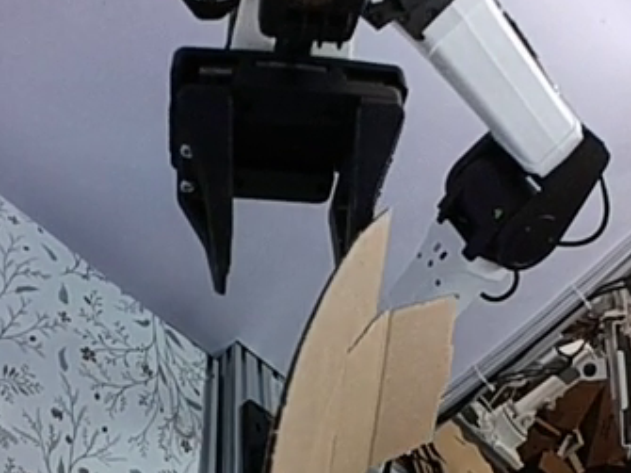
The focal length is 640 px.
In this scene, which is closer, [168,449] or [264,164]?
[264,164]

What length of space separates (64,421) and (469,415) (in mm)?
1106

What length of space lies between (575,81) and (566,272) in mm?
266

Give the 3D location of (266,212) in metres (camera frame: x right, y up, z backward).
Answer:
(-0.059, 0.030, -0.777)

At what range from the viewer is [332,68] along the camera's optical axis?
0.871 feet

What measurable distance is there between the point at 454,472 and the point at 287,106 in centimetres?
96.4

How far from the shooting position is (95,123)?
69.4 centimetres

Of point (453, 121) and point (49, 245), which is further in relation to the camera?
point (453, 121)

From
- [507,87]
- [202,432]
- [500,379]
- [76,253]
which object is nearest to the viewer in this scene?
[507,87]

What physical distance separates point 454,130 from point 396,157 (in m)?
0.078

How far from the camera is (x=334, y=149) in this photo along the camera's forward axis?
0.287m

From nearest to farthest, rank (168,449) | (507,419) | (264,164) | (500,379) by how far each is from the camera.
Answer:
(264,164) → (168,449) → (500,379) → (507,419)

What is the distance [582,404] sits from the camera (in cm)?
421.5

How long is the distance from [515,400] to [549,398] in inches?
3.39

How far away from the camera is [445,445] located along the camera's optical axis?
3.681 feet

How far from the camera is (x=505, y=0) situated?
0.694 metres

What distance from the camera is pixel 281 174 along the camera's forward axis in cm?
28.9

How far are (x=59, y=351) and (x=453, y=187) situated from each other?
373 millimetres

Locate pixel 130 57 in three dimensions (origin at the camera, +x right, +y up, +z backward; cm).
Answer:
(-20.0, 20.0, -67.1)

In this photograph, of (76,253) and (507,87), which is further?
(76,253)

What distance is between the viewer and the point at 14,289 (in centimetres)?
55.2

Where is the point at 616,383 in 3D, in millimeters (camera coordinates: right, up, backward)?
(416, -191, -800)

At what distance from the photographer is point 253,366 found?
83.3cm
